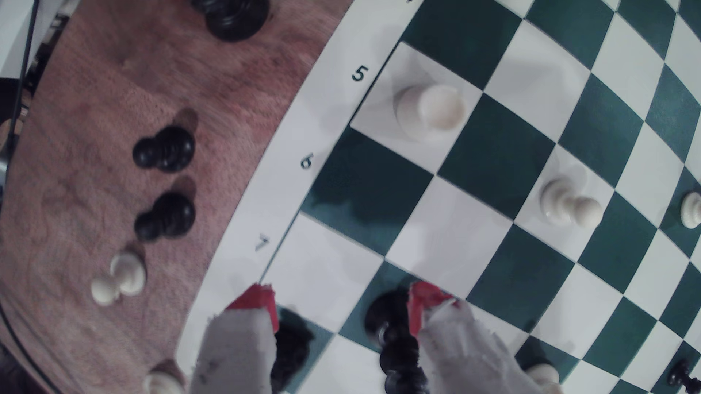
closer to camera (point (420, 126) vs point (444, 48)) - point (420, 126)
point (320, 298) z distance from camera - 17.0 cm
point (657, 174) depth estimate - 16.8 cm
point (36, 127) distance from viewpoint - 15.4 cm
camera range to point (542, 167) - 16.5 cm
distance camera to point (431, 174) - 16.4 cm
